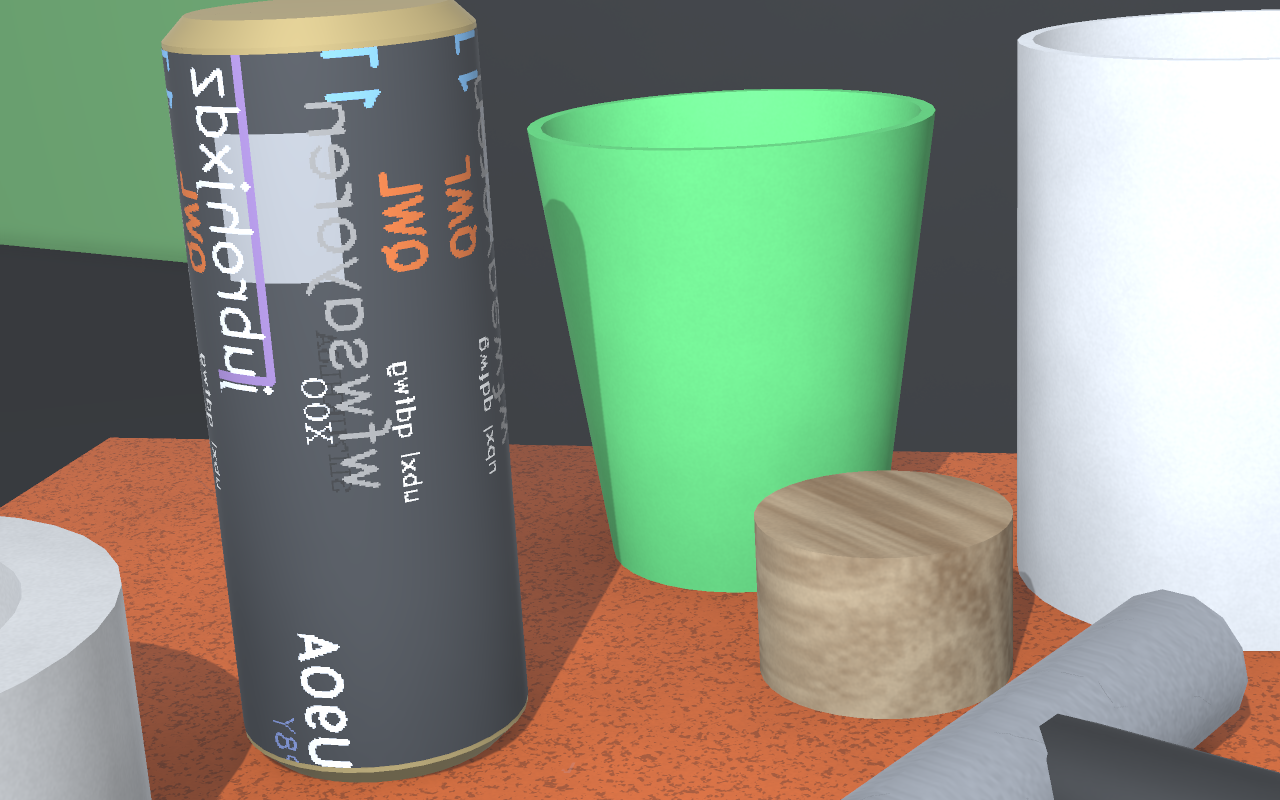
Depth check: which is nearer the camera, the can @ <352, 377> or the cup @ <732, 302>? can
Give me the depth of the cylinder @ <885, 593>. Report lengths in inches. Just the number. 13.8
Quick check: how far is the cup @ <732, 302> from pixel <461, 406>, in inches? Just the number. 3.2
